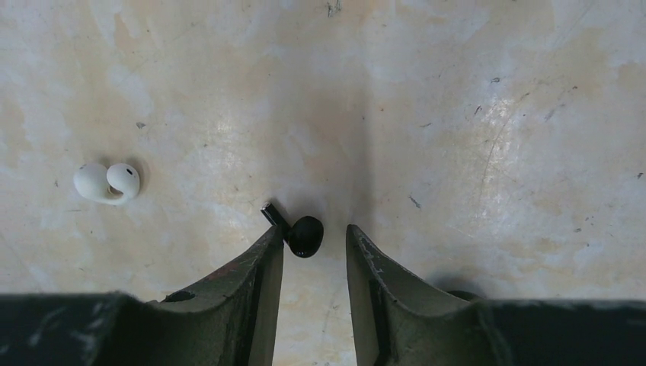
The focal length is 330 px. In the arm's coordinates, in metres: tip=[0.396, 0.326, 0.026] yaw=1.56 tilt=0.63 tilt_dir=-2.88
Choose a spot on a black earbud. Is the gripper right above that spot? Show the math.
Black earbud: at (306, 237)
Where the gripper would land: (314, 230)
Gap right in the image: about -0.003 m
Gap up in the image: about -0.003 m
Image right, in the arm's axes = (cos(yaw), sin(yaw)) = (cos(1.56), sin(1.56)) = (0.011, 1.000)
Image up, in the arm's axes = (-sin(yaw), cos(yaw)) = (-1.000, 0.011)
Move = gap right * image right + gap up * image up = -0.003 * (0.011, 1.000) + (-0.003) * (-1.000, 0.011) = (0.003, -0.003) m
New position = tip + move = (0.396, 0.326) + (0.003, -0.003) = (0.399, 0.323) m
Length of the move = sqrt(0.003^2 + (-0.003)^2) = 0.004 m
Lined up (within 0.02 m)? 0.004 < 0.02, so yes
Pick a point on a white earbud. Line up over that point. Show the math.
White earbud: at (107, 183)
Where the gripper would land: (314, 230)
Gap right in the image: about -0.099 m
Gap up in the image: about 0.018 m
Image right, in the arm's axes = (cos(yaw), sin(yaw)) = (cos(1.56), sin(1.56)) = (0.011, 1.000)
Image up, in the arm's axes = (-sin(yaw), cos(yaw)) = (-1.000, 0.011)
Move = gap right * image right + gap up * image up = -0.099 * (0.011, 1.000) + 0.018 * (-1.000, 0.011) = (-0.019, -0.099) m
New position = tip + move = (0.396, 0.326) + (-0.019, -0.099) = (0.377, 0.227) m
Length of the move = sqrt((-0.019)^2 + (-0.099)^2) = 0.101 m
Lined up already (within 0.02 m)? 0.101 >= 0.02, so no
